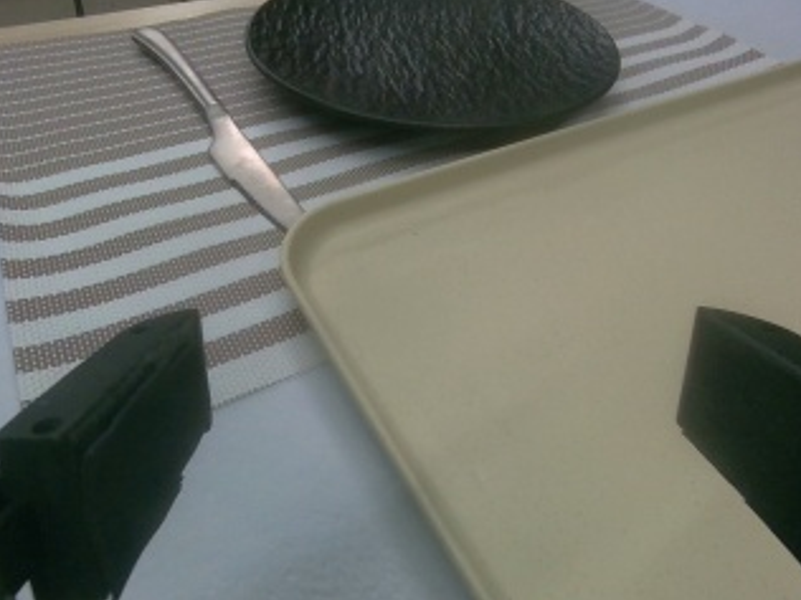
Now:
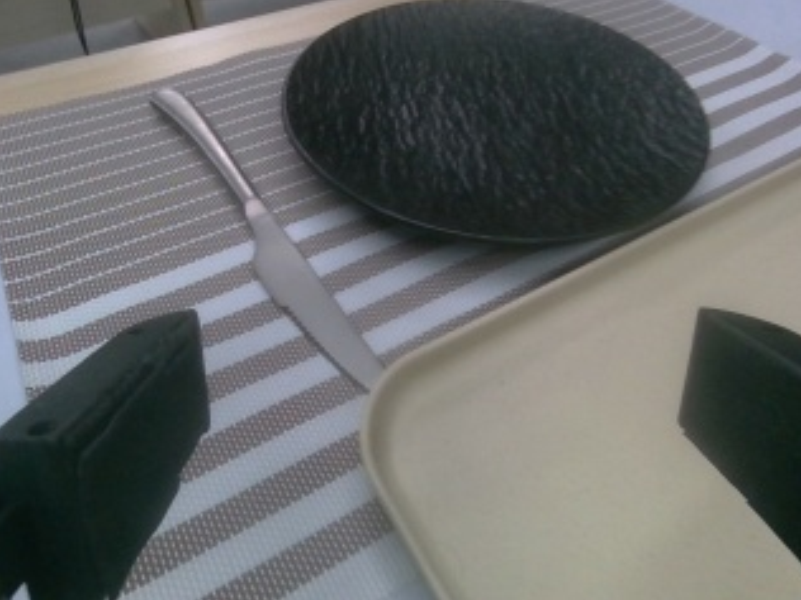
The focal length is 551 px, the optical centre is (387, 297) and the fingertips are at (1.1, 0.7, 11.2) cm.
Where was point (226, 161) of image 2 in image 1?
[194, 80]
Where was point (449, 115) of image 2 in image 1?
[397, 54]
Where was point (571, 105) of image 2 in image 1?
[506, 50]
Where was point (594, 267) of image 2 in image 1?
[504, 152]
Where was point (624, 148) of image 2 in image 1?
[547, 78]
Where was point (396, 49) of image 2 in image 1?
[355, 5]
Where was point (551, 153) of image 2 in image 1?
[482, 82]
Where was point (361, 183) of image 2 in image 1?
[308, 88]
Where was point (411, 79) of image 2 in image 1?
[366, 28]
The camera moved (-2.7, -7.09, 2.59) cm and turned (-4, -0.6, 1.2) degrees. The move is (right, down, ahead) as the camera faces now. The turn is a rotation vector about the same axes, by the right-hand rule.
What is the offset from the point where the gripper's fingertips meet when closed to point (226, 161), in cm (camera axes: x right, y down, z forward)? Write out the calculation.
Same point in image 1: (194, 80)
Lens distortion: small
Corrected for the turn = (194, 80) rotated by (4, 0.6, -1.2) degrees = (190, 39)
Parallax in y = 39 − 161 = -122 px
Pixels from centre = 39 − 297 = -258 px
Depth = (focal length × move down − pixels from centre × move ahead) / parallax = (551 × (-7.09) − (-258) × 2.59) / (-122) = (-3906.59 − (-668.22)) / (-122) = -3238.37 / (-122) = 26.5 cm
Right of the camera = (x − centre x) × depth / focal length = (226 − 387) × 26.5 / 551 = -7.7 cm
Down from the camera = (y − centre y) × depth / focal length = (161 − 297) × 26.5 / 551 = -6.5 cm
Offset = (right, down, depth) − fingertips = (-7.7, -6.5, 26.5) − (1.1, 0.7, 11.2) = (-8.8, -7.2, 15.3) cm
Between the fingers? no
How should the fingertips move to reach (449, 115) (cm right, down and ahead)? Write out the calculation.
Same point in image 1: (397, 54)
Lens distortion: small
Corrected for the turn = (397, 54) rotated by (4, 0.6, -1.2) degrees = (398, 6)
Parallax in y = 6 − 115 = -109 px
Pixels from centre = 6 − 297 = -291 px
Depth = (focal length × move down − pixels from centre × move ahead) / parallax = (551 × (-7.09) − (-291) × 2.59) / (-109) = (-3906.59 − (-753.69)) / (-109) = -3152.9 / (-109) = 28.9 cm
Right of the camera = (x − centre x) × depth / focal length = (449 − 387) × 28.9 / 551 = 3.3 cm
Down from the camera = (y − centre y) × depth / focal length = (115 − 297) × 28.9 / 551 = -9.5 cm
Offset = (right, down, depth) − fingertips = (3.3, -9.5, 28.9) − (1.1, 0.7, 11.2) = (2.2, -10.2, 17.7) cm
Between the fingers? no
